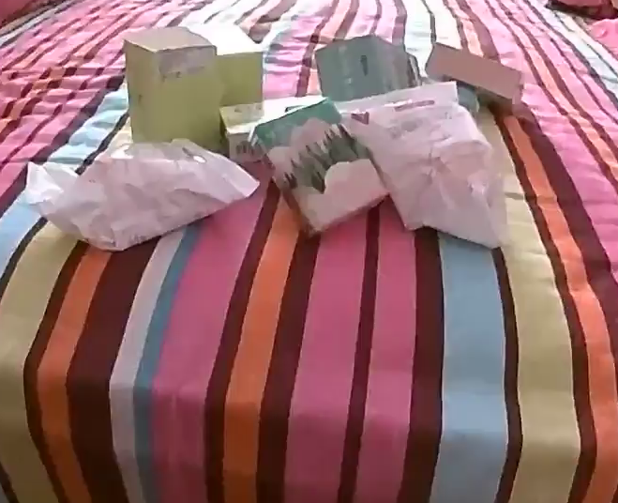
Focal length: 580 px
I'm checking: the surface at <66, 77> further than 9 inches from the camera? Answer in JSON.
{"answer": true}

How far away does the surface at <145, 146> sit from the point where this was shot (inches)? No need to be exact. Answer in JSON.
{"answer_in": 13}

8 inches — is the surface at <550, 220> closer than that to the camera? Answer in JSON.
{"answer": false}

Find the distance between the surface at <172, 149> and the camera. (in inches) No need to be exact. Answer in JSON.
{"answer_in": 13}

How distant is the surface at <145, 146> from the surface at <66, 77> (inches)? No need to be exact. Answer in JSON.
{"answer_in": 11}

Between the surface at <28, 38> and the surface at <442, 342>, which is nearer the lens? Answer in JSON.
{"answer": "surface at <442, 342>"}

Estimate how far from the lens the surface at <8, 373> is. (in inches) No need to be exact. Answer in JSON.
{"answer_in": 10}

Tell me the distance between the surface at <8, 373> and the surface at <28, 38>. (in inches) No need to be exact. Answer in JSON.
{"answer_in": 23}

